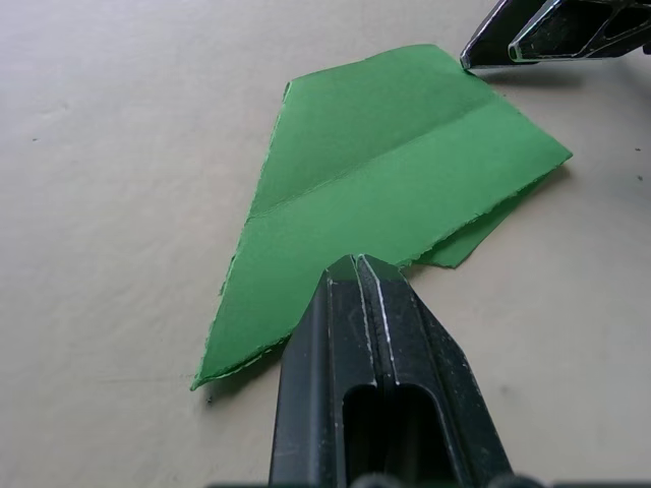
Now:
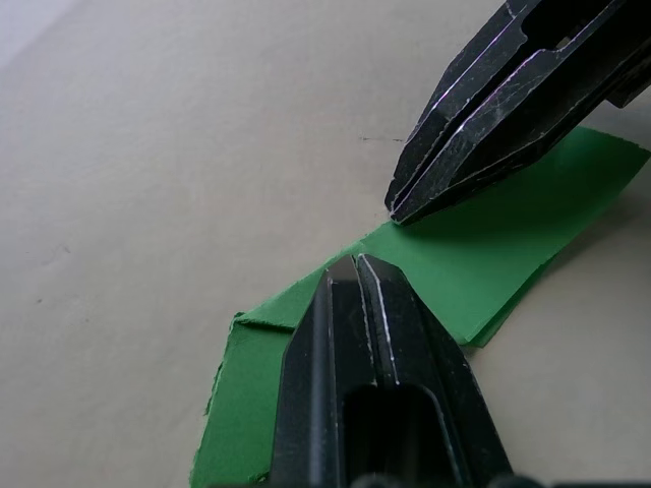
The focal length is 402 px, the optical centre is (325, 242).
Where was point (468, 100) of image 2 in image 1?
moved
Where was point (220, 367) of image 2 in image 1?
moved
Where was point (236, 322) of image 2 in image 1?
moved
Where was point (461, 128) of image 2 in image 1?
moved
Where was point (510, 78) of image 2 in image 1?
moved
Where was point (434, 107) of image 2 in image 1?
moved
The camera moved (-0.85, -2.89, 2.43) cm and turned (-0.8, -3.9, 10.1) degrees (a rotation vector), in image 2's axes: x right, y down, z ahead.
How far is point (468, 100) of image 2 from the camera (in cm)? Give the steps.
Match in image 1: it moved, so can't triangulate
Estimated depth ≈ 9.8 cm
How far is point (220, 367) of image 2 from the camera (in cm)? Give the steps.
Match in image 1: it moved, so can't triangulate
Estimated depth ≈ 9.0 cm
